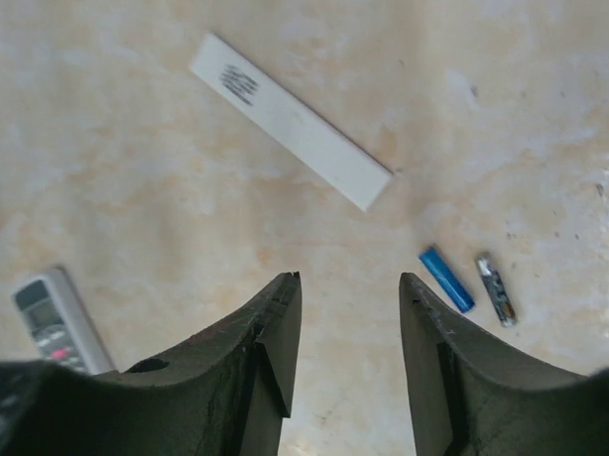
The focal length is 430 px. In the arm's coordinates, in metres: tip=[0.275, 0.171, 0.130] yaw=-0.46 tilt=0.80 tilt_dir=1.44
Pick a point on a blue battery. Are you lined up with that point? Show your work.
Blue battery: at (435, 265)
Going straight down, the gripper lands at: (411, 233)
Offset right in the image ~ 0.016 m
Offset up in the image ~ -0.018 m
Image right, in the arm's axes = (cos(yaw), sin(yaw)) = (cos(-0.46), sin(-0.46)) = (0.896, -0.444)
Image up, in the arm's axes = (-sin(yaw), cos(yaw)) = (0.444, 0.896)
Move = offset right * image right + offset up * image up = 0.016 * (0.896, -0.444) + (-0.018) * (0.444, 0.896) = (0.006, -0.023) m
Target = tip + move = (0.275, 0.171) + (0.006, -0.023) = (0.281, 0.148) m
Length of the move = sqrt(0.006**2 + (-0.023)**2) = 0.024 m
Lined up (within 0.02 m)? 0.024 >= 0.02, so no
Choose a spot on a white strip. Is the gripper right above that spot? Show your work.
White strip: at (275, 109)
Going straight down, the gripper lands at: (411, 233)
Offset right in the image ~ -0.087 m
Offset up in the image ~ 0.075 m
Image right, in the arm's axes = (cos(yaw), sin(yaw)) = (cos(-0.46), sin(-0.46)) = (0.896, -0.444)
Image up, in the arm's axes = (-sin(yaw), cos(yaw)) = (0.444, 0.896)
Move = offset right * image right + offset up * image up = -0.087 * (0.896, -0.444) + 0.075 * (0.444, 0.896) = (-0.045, 0.106) m
Target = tip + move = (0.275, 0.171) + (-0.045, 0.106) = (0.230, 0.277) m
Length of the move = sqrt((-0.045)**2 + 0.106**2) = 0.115 m
Lined up (within 0.02 m)? 0.115 >= 0.02, so no
